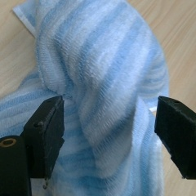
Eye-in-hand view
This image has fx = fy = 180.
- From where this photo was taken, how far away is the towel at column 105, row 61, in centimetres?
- 11.2 centimetres.
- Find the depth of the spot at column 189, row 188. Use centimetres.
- 18.6 centimetres.
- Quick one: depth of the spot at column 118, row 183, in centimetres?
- 11.9 centimetres.
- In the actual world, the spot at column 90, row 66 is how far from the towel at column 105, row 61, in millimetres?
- 10 millimetres.
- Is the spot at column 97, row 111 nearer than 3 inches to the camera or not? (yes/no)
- No.
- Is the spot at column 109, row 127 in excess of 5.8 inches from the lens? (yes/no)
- No.
